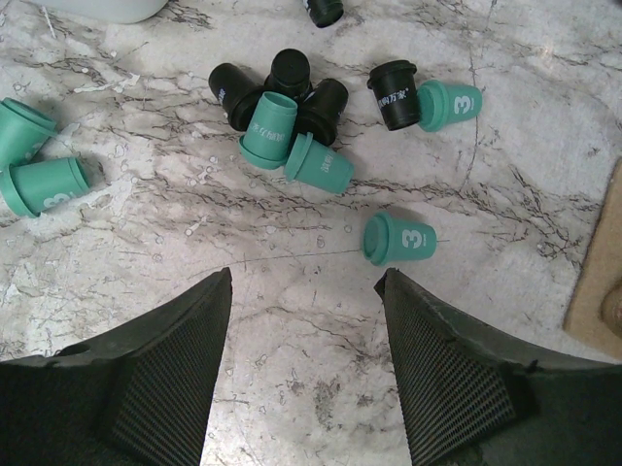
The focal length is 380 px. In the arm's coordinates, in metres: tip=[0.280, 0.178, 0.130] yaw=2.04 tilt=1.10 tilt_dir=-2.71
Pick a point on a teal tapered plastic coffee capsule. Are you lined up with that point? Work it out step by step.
Teal tapered plastic coffee capsule: at (392, 238)
Going straight down, the gripper lands at: (293, 298)
Gap right in the picture ≈ 0.061 m
Gap up in the picture ≈ 0.036 m
Picture right, in the arm's axes = (cos(yaw), sin(yaw)) = (cos(2.04), sin(2.04)) = (-0.452, 0.892)
Picture up, in the arm's axes = (-sin(yaw), cos(yaw)) = (-0.892, -0.452)
Move = gap right × picture right + gap up × picture up = 0.061 × (-0.452, 0.892) + 0.036 × (-0.892, -0.452) = (-0.060, 0.038) m
Goal = tip + move = (0.280, 0.178) + (-0.060, 0.038) = (0.220, 0.216) m
Length of the move = √((-0.060)² + 0.038²) = 0.071 m
Lined up (within 0.02 m)? 0.071 ≥ 0.02, so no
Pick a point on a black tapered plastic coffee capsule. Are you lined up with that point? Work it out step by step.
Black tapered plastic coffee capsule: at (392, 80)
Going straight down, the gripper lands at: (293, 298)
Gap right in the picture ≈ 0.067 m
Gap up in the picture ≈ 0.149 m
Picture right, in the arm's axes = (cos(yaw), sin(yaw)) = (cos(2.04), sin(2.04)) = (-0.452, 0.892)
Picture up, in the arm's axes = (-sin(yaw), cos(yaw)) = (-0.892, -0.452)
Move = gap right × picture right + gap up × picture up = 0.067 × (-0.452, 0.892) + 0.149 × (-0.892, -0.452) = (-0.163, -0.008) m
Goal = tip + move = (0.280, 0.178) + (-0.163, -0.008) = (0.117, 0.170) m
Length of the move = √((-0.163)² + (-0.008)²) = 0.163 m
Lined up (within 0.02 m)? 0.163 ≥ 0.02, so no
